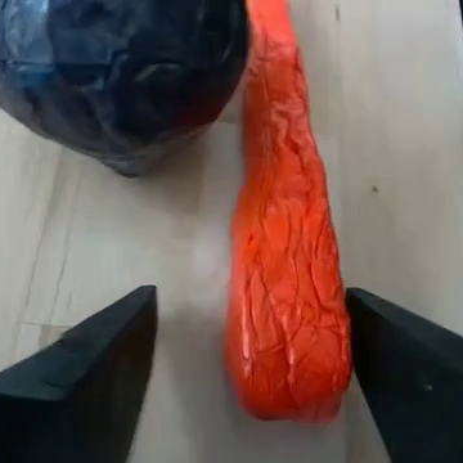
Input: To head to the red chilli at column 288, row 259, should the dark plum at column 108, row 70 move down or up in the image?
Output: Down
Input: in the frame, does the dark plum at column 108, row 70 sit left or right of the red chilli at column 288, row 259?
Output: Left
